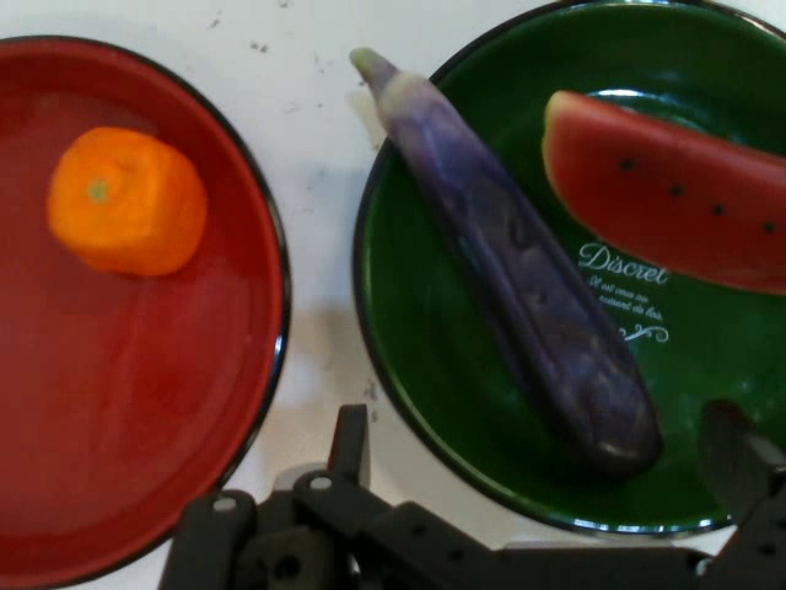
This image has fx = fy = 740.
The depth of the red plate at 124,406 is 35.3 cm.
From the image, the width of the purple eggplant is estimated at 3.9 cm.
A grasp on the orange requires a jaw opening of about 6.7 cm.
